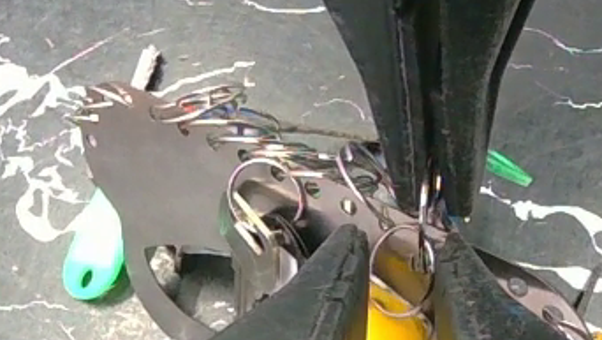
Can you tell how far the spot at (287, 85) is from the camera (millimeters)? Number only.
261

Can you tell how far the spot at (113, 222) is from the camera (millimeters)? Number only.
250

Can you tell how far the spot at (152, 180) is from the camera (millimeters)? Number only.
206

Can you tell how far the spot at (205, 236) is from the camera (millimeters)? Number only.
204

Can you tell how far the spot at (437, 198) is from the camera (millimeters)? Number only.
149

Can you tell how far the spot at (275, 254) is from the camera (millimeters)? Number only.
176

